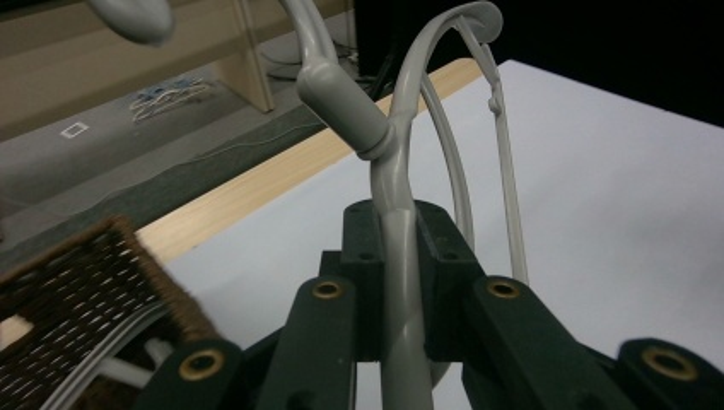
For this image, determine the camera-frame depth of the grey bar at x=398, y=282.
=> Roughly 85 mm from the viewpoint.
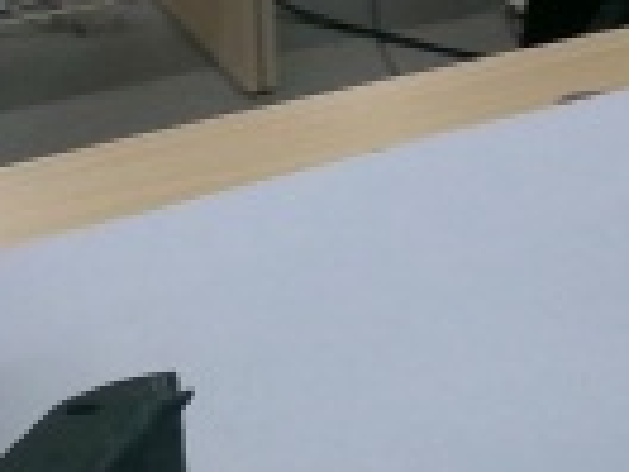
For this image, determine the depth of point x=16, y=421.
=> Roughly 361 mm from the viewpoint.
